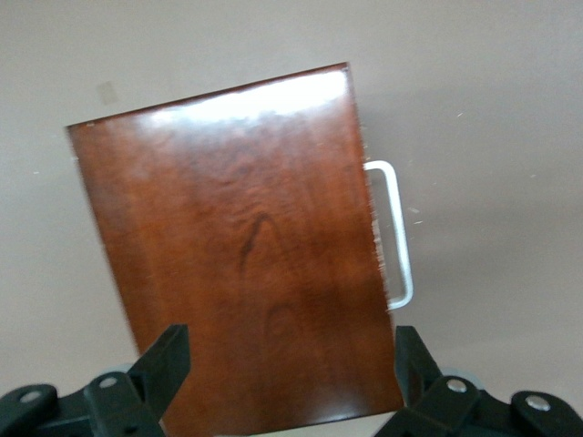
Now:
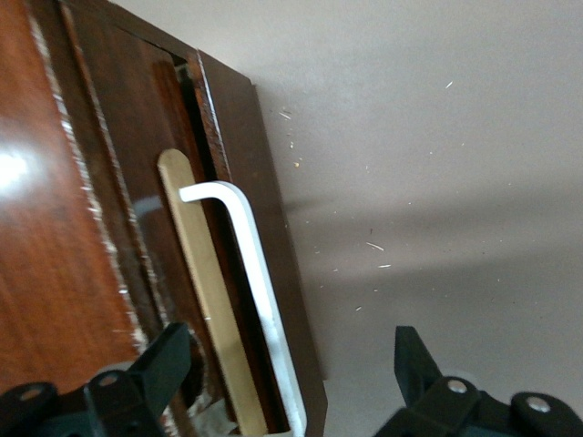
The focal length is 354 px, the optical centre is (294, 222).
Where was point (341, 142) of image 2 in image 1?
[396, 145]
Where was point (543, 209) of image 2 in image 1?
[507, 188]
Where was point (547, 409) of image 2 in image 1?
on the gripper
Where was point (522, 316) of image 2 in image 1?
[496, 251]
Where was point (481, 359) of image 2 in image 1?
[472, 279]
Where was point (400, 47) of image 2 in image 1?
[433, 91]
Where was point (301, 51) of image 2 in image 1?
[375, 89]
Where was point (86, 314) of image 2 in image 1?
[347, 215]
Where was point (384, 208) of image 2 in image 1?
[420, 187]
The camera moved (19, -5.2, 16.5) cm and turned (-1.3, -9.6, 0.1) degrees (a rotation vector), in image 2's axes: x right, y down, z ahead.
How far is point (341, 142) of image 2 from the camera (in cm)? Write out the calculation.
Same point in image 1: (396, 145)
Lens distortion: small
Without the rotation = (396, 145) rotated by (1.3, 9.6, -0.1) degrees = (465, 131)
Shift in x = 465 - 341 = 124 px
Pixels from centre = 465 - 294 = 171 px
Depth = (focal length * move right - pixels from centre * move ahead) / shift = (354 * 19 - 171 * 16.5) / 124 = (6726 - 2821.5) / 124 = 3904.5 / 124 = 31.5 cm
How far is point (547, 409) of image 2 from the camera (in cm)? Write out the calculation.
Same point in image 1: it moves with the camera, so can't triangulate
Estimated depth ≈ 9.1 cm
